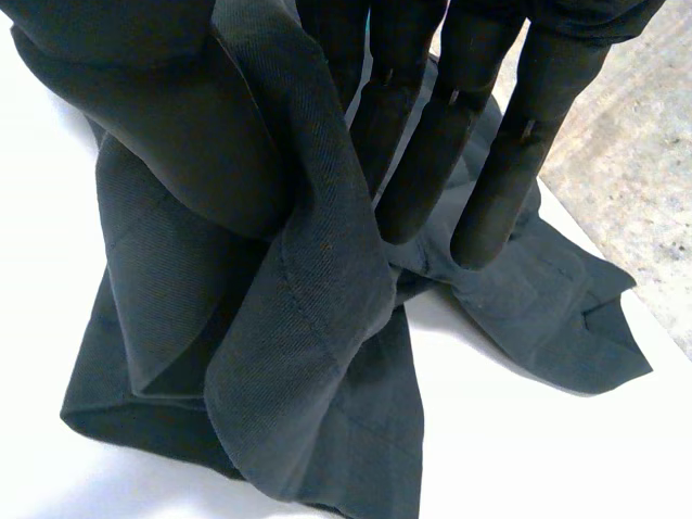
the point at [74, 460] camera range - 146 millimeters
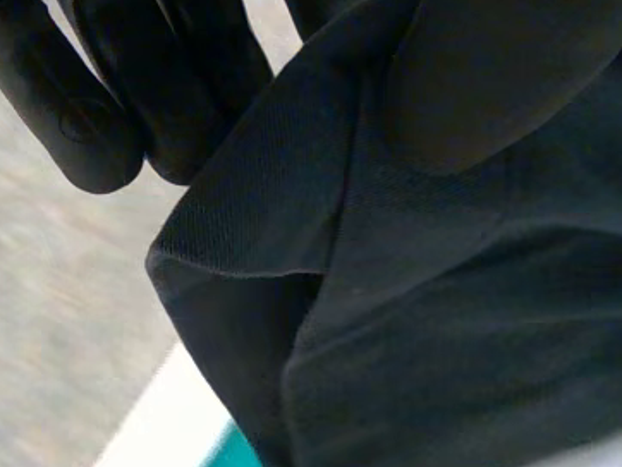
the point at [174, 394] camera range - 596 millimeters
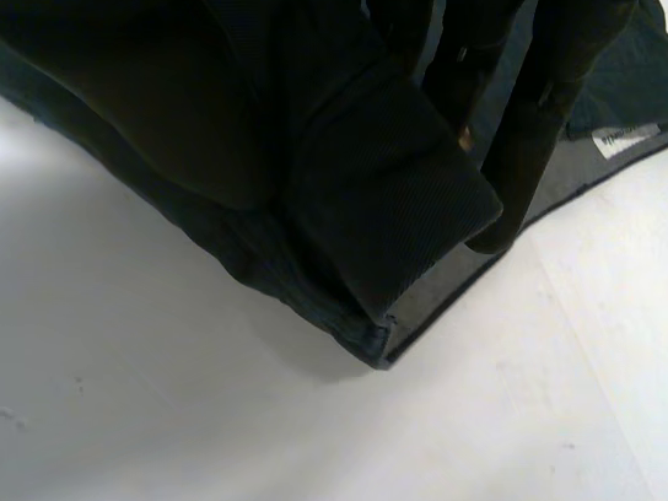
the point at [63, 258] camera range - 138 millimeters
